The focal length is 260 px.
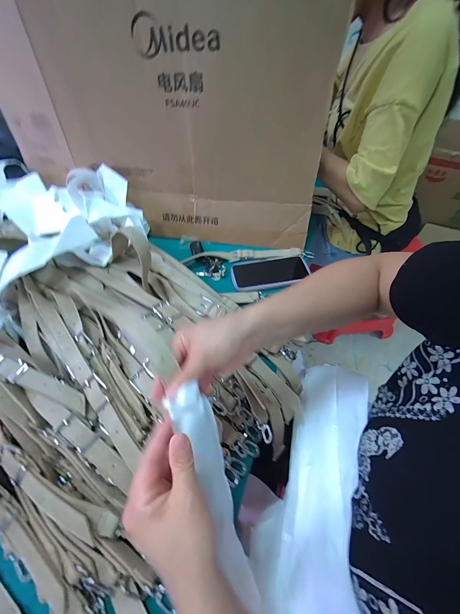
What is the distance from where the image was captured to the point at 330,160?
1.830 ft

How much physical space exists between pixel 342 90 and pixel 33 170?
2.983 ft

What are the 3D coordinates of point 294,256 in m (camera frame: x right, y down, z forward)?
(0.151, -0.120, 0.605)

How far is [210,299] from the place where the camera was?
48.7cm

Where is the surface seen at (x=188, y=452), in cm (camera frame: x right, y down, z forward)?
(-3.6, 12.4, 21.9)

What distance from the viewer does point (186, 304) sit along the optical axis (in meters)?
0.486

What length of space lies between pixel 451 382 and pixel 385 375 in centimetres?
115.7

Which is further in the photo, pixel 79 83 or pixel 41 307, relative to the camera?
pixel 79 83

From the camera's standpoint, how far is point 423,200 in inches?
45.18

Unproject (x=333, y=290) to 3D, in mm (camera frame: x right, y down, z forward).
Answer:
(125, -20, 310)

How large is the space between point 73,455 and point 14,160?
78.3 cm

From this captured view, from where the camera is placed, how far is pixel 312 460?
0.375 m

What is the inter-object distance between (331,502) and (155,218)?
0.675 m

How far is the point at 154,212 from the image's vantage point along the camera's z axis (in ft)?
2.174

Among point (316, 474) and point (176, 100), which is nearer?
point (316, 474)

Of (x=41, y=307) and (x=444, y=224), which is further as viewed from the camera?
(x=444, y=224)

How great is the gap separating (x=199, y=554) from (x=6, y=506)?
0.822 feet

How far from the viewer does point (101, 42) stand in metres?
0.495

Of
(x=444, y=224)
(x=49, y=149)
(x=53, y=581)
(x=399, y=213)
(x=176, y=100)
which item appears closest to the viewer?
(x=53, y=581)

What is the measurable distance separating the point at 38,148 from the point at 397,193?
95.8cm

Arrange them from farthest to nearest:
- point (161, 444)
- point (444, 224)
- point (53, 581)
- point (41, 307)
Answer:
point (444, 224)
point (41, 307)
point (53, 581)
point (161, 444)

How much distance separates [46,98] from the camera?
578mm

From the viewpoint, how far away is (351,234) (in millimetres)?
821
